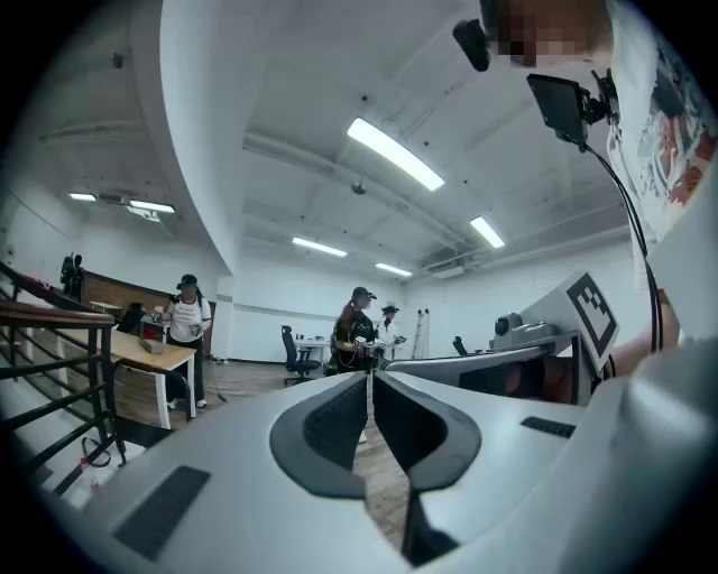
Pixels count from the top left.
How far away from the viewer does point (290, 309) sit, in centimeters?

Approx. 473.1 cm

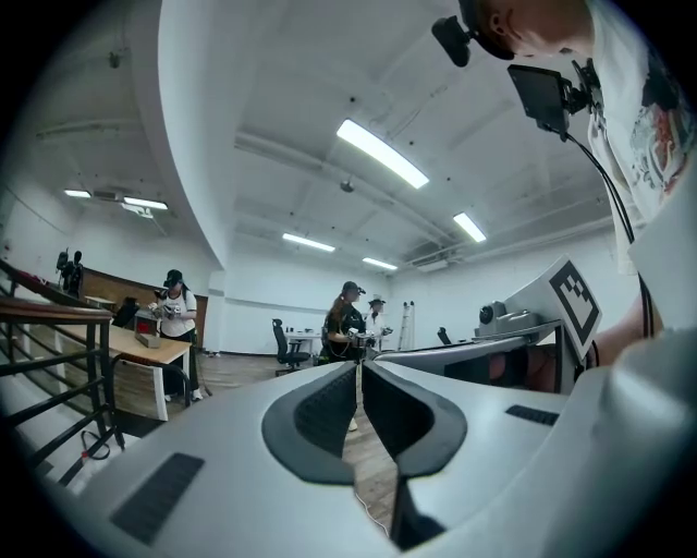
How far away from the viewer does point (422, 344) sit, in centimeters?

Approx. 517.5 cm

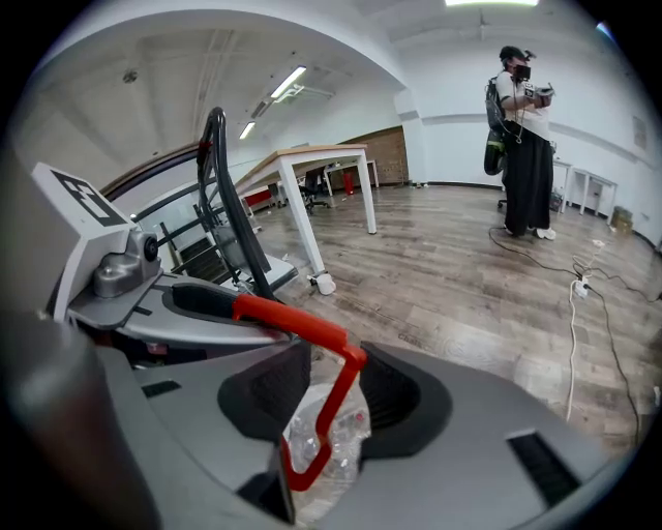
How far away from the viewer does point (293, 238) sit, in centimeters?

Approx. 193.8 cm

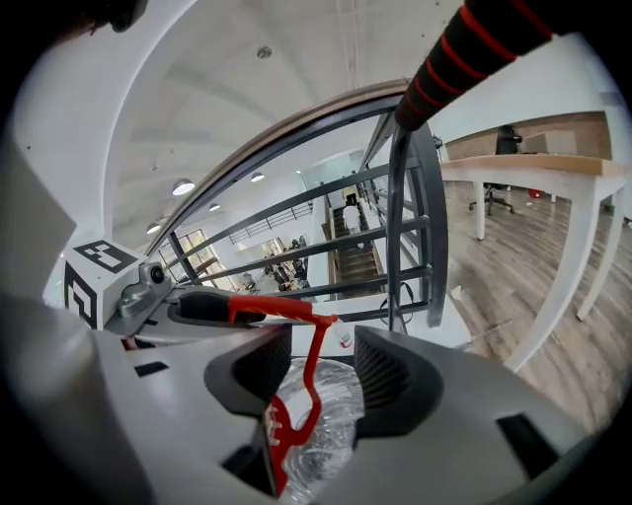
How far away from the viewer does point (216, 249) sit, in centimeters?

Approx. 746.1 cm

